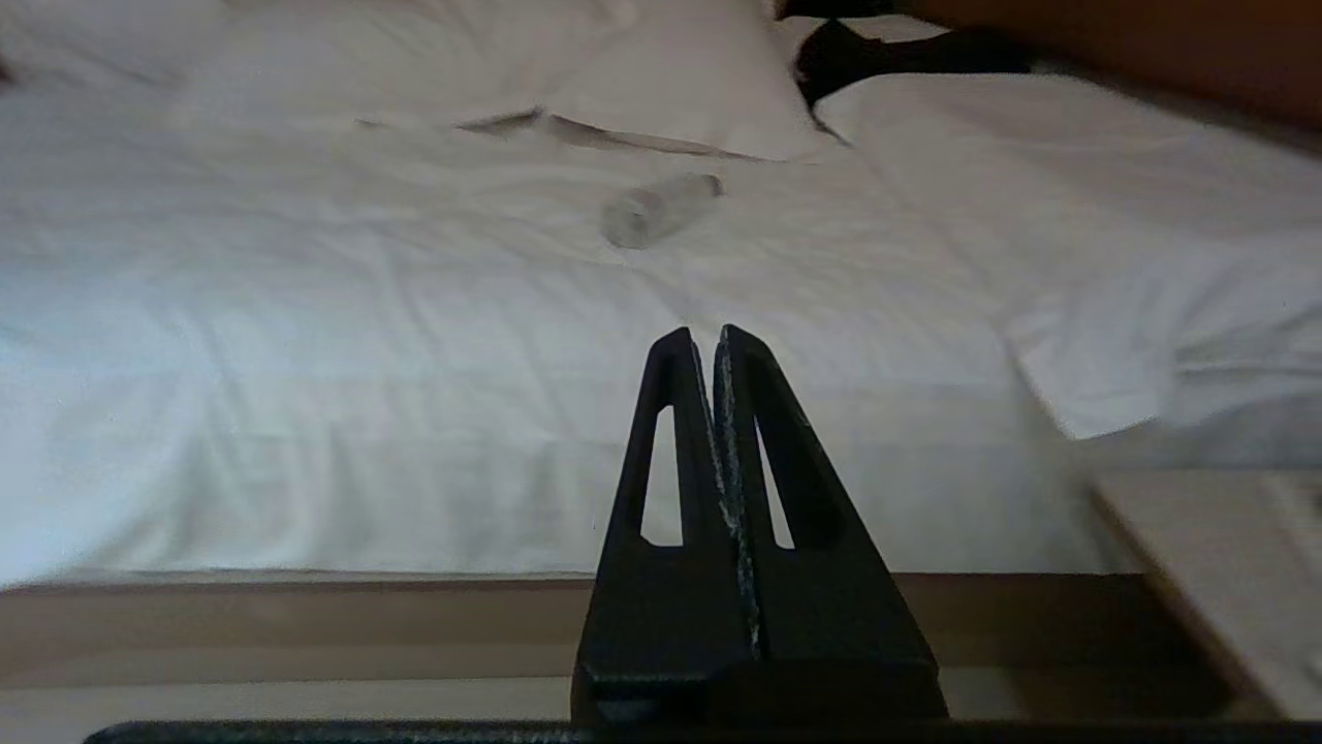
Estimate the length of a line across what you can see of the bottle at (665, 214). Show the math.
True size ~ 5.7 cm
Endpoints: (651, 185), (674, 231)
Apparent size = sqrt((674 - 651)**2 + (231 - 185)**2) = 51 px
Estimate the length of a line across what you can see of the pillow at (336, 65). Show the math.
True size ~ 59.8 cm
Endpoints: (202, 65), (578, 65)
Apparent size = 578 - 202 = 376 px
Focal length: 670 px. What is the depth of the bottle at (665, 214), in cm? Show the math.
Depth = focal length * true size / apparent size = 670 * 5.7 / 51 = 74.9 cm
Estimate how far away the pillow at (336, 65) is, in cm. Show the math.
Depth = focal length * true size / apparent size = 670 * 59.8 / 376 = 106.6 cm
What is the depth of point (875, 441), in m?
0.595
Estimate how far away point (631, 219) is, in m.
0.721
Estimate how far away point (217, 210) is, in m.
0.781
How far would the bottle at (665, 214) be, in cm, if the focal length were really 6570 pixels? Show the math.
Depth = focal length * true size / apparent size = 6570 * 5.7 / 51 = 734.3 cm
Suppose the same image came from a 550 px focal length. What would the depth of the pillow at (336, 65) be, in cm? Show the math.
Depth = focal length * true size / apparent size = 550 * 59.8 / 376 = 87.5 cm
